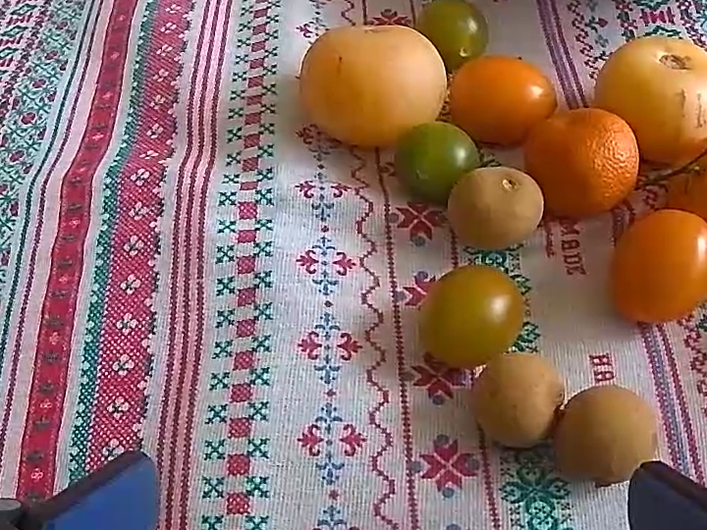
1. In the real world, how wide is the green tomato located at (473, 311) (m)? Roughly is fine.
Close to 0.03 m.
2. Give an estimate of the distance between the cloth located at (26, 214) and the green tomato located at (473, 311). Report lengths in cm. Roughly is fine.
Roughly 17 cm in a straight line.
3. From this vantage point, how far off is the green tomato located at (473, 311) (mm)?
Somewhere near 202 mm.
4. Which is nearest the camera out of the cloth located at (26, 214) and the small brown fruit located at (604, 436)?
The closer one is the small brown fruit.
